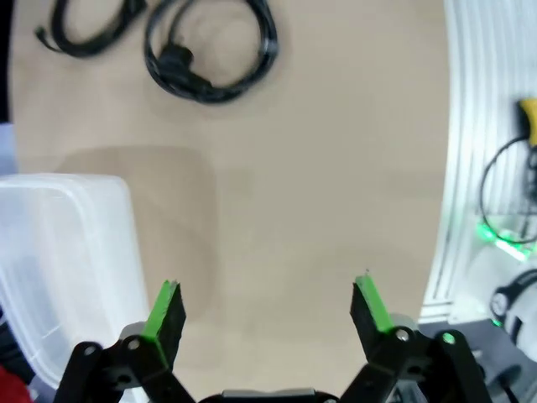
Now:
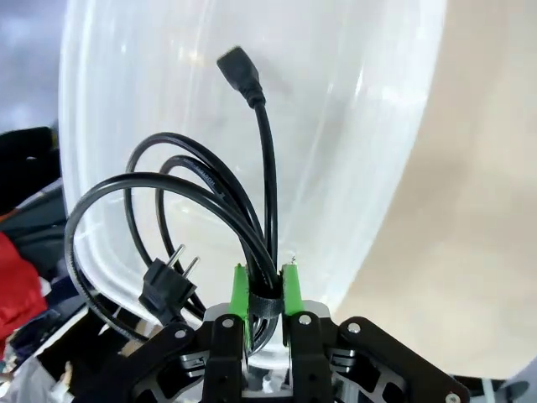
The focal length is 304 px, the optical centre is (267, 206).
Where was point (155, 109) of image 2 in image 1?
[51, 281]
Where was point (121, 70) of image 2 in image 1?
[24, 272]
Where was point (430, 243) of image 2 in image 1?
[222, 330]
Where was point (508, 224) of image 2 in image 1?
[274, 308]
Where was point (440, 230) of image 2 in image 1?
[224, 322]
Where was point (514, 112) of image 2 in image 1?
[238, 239]
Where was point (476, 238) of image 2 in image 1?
[253, 321]
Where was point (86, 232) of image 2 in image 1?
[34, 356]
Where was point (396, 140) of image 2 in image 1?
[109, 313]
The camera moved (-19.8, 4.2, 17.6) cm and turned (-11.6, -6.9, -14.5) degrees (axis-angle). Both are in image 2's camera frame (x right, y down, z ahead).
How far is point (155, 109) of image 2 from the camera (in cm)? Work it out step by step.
Same point in image 1: (51, 281)
Lens distortion: too large to triangulate
Estimated depth ≈ 25.3 cm
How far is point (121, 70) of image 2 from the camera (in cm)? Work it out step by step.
Same point in image 1: (24, 272)
Lens distortion: too large to triangulate
Estimated depth ≈ 19.7 cm
